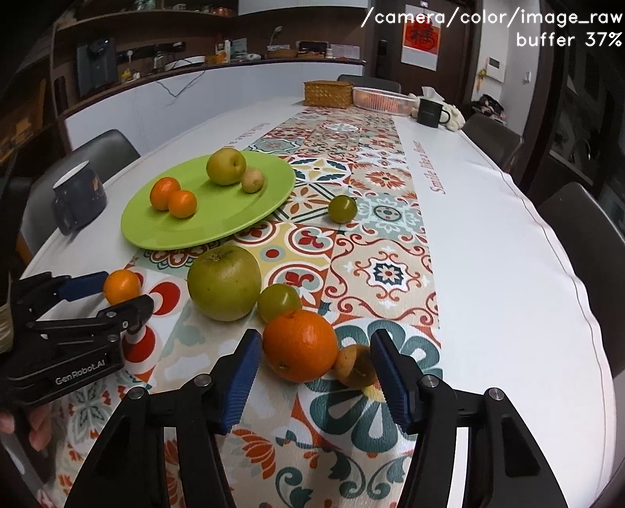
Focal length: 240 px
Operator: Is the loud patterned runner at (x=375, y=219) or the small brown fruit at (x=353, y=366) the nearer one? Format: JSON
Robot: {"answer": "small brown fruit"}
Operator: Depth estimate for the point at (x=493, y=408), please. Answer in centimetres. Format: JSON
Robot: {"answer_cm": 5.2}
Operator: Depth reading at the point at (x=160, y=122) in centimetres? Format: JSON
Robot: {"answer_cm": 84.7}
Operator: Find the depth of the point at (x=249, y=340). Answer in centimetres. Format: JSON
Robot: {"answer_cm": 10.2}
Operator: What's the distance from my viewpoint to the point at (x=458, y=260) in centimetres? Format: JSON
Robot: {"answer_cm": 20.9}
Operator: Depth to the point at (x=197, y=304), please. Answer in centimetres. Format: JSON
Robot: {"answer_cm": 13.8}
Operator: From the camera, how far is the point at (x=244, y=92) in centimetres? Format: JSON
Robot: {"answer_cm": 143.3}
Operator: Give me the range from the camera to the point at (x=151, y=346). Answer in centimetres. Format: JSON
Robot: {"answer_cm": 13.9}
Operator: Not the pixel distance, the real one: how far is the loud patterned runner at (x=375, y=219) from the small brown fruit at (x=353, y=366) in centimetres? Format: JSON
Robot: {"answer_cm": 16.9}
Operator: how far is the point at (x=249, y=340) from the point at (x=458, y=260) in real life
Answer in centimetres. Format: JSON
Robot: {"answer_cm": 20.4}
